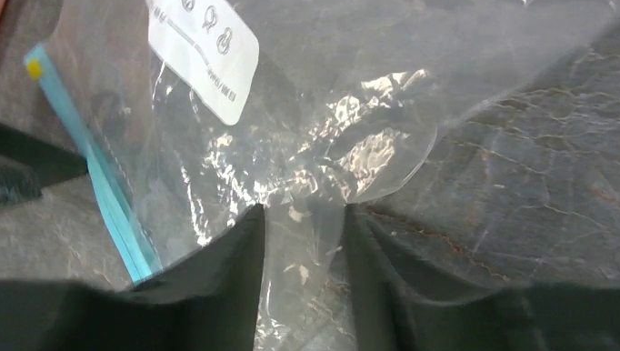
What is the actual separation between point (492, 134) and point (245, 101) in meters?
0.11

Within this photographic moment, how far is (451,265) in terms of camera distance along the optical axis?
5.55 inches

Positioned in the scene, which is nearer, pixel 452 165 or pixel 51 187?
pixel 452 165

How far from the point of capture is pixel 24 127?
0.906 ft

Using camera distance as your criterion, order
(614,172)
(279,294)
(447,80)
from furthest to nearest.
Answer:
1. (279,294)
2. (447,80)
3. (614,172)

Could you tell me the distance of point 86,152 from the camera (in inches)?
9.49

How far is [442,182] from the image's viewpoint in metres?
0.14

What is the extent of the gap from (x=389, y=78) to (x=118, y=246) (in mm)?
172

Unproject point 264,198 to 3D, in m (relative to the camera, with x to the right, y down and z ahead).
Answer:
(-0.021, 0.010, 0.179)

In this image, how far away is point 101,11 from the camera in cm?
24.7

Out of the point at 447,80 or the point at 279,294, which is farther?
the point at 279,294

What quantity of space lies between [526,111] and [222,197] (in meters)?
0.13

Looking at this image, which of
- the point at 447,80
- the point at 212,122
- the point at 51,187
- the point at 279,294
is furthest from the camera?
the point at 51,187

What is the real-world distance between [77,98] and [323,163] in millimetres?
182

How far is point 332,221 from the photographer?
0.16 metres

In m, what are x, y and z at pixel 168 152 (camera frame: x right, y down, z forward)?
(-0.075, -0.012, 0.209)

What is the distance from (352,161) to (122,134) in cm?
14.4

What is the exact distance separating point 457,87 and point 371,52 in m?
0.04

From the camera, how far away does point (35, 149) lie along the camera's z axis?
0.23 m

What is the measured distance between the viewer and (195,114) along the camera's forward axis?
203 millimetres

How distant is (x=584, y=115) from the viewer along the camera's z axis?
0.13 metres

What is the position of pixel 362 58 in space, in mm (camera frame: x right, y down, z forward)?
(22, -49, 163)
